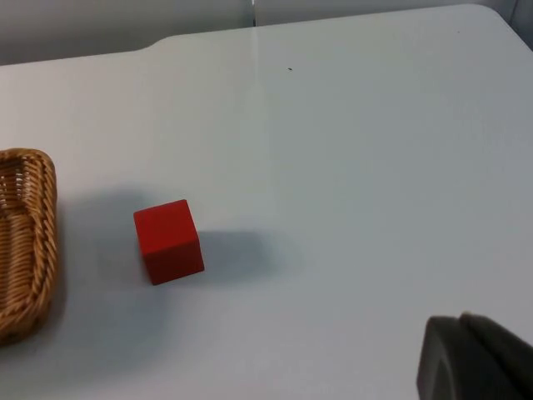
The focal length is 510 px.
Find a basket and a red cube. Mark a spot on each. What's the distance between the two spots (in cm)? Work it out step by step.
Basket: at (28, 193), depth ≈ 48.3 cm
Red cube: at (169, 243), depth ≈ 43.1 cm
Difference across the image ≈ 14.9 cm
Depth difference = 48.3 - 43.1 = 5.2 cm
Distance = √(difference across the image² + depth difference²) = √(14.9² + 5.2²) = 15.8 cm
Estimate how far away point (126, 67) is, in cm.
70.0
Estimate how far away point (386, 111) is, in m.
0.616
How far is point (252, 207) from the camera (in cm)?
52.2
